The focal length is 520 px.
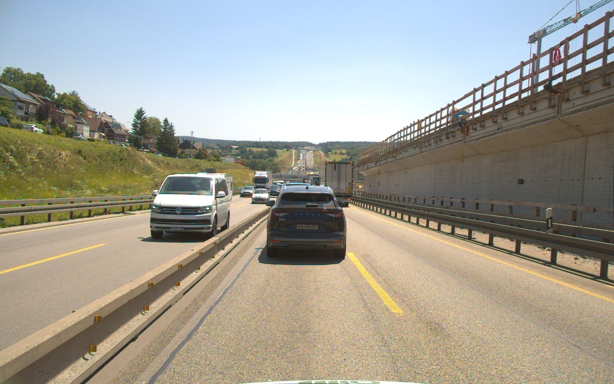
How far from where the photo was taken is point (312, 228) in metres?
10.8

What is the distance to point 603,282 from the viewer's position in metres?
9.20

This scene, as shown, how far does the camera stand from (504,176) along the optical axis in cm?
2435

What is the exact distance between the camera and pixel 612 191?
625 inches

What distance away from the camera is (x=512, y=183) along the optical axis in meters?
23.4

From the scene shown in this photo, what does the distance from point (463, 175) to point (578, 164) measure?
1316 cm

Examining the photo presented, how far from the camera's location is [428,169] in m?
39.4

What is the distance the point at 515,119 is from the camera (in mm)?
20872

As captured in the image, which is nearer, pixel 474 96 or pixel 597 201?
pixel 597 201

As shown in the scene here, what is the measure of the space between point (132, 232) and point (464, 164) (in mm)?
20245

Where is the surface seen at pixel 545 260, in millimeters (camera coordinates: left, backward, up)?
(-5555, -12268, -1619)

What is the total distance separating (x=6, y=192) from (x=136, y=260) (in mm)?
26291

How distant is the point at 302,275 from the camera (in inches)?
366

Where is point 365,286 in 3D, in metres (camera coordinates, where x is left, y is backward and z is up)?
(-0.85, -8.26, -1.49)

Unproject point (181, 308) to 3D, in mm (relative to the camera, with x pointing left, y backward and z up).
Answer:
(1721, -6796, -1506)

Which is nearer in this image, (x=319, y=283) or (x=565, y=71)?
(x=319, y=283)

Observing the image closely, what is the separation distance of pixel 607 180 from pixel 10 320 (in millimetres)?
16372

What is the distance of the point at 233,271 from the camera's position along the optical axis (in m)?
9.74

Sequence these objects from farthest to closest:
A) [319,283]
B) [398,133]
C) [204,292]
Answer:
[398,133], [319,283], [204,292]

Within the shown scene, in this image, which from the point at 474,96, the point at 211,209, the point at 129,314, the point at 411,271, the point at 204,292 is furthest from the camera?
the point at 474,96

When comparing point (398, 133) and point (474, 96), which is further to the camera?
point (398, 133)

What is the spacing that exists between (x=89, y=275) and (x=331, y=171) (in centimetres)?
3927

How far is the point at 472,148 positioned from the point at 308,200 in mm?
18361
